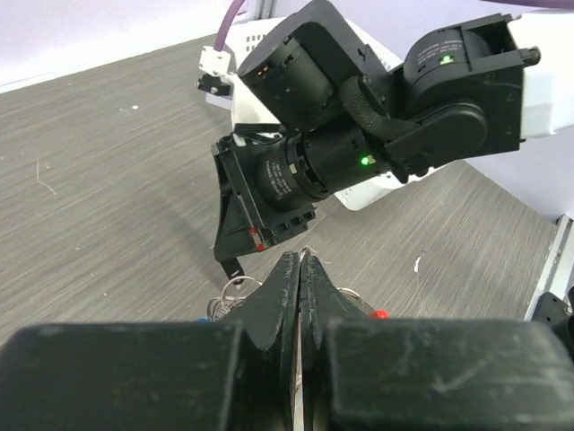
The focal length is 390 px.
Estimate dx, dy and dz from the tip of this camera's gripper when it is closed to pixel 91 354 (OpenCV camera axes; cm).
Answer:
(-2.1, -0.7, -11.6)

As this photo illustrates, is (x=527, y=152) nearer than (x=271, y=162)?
No

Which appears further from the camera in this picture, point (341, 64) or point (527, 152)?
point (527, 152)

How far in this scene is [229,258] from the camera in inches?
15.03

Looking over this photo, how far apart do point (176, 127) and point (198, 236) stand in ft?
0.623

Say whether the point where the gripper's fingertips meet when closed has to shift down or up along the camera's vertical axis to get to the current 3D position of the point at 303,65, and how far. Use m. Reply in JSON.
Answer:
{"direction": "up", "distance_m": 0.106}

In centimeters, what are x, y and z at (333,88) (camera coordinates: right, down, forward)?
(2.8, -7.8, 23.6)

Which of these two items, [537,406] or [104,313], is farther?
[104,313]

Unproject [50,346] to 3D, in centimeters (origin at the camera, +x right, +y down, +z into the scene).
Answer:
(-2.0, 1.1, 3.4)

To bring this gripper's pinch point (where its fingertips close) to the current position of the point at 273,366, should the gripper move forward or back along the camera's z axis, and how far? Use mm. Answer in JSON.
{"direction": "back", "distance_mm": 99}

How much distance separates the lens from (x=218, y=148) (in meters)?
0.311

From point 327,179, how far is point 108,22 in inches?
20.90

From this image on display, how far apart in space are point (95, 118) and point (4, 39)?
0.148m

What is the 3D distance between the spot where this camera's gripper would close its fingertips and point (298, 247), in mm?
337

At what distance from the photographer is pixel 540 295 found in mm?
532

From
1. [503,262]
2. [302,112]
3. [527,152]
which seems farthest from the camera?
[527,152]

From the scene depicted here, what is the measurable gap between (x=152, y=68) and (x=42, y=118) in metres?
0.191

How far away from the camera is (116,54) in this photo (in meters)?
0.632

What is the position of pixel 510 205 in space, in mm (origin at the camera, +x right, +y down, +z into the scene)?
(386, -18, 649)

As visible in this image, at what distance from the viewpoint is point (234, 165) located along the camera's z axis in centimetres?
30.8

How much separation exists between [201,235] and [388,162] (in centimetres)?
27.6

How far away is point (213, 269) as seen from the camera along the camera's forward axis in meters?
0.439

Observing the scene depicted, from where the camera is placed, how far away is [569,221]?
0.657 m

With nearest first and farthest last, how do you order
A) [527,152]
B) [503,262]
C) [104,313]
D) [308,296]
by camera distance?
[308,296] < [104,313] < [503,262] < [527,152]

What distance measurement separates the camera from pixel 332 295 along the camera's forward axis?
0.324 feet

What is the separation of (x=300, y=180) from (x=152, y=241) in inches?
9.06

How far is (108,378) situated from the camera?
1.27 inches
